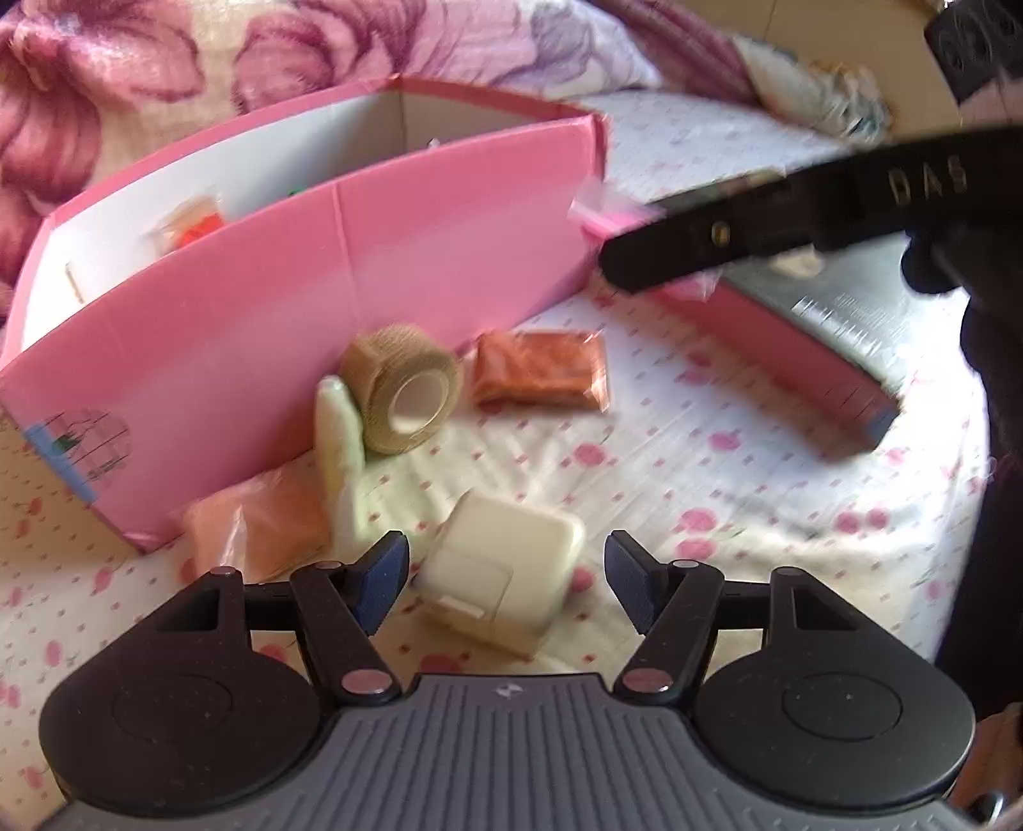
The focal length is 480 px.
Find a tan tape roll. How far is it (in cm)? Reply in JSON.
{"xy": [403, 379], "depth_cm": 17.3}
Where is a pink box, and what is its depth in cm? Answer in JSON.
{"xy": [161, 382], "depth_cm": 12.5}
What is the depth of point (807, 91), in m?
0.602
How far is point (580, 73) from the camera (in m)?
0.535
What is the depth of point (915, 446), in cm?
18.4
